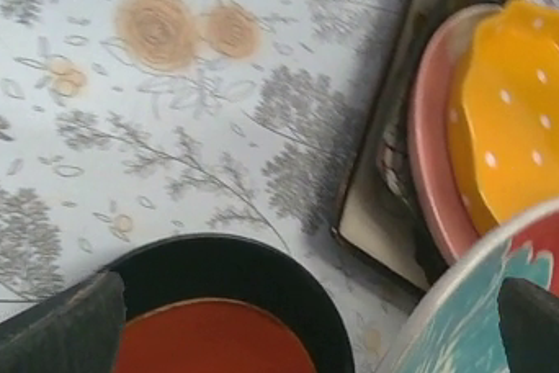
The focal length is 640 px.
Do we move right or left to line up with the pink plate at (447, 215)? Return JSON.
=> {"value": "right"}
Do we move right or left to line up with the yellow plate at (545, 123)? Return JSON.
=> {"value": "right"}
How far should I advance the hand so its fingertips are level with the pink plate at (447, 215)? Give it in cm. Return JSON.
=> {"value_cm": 13.4}
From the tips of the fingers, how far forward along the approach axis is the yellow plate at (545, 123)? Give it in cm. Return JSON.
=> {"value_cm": 21.9}
